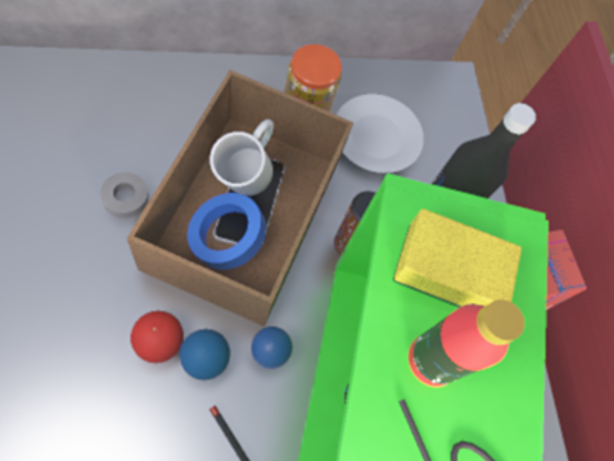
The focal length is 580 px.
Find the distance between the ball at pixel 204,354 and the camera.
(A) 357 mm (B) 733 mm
B

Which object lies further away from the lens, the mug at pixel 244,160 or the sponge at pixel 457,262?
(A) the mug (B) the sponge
A

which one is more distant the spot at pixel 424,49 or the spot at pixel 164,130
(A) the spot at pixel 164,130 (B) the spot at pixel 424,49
B

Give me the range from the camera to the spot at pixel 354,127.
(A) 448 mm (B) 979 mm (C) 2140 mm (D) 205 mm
B

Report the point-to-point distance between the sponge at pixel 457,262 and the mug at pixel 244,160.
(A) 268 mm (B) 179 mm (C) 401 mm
C

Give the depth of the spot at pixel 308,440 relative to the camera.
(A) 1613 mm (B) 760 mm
B

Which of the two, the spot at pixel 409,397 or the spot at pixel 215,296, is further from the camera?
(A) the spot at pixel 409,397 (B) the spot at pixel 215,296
B

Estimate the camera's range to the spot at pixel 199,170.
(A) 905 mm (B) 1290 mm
A

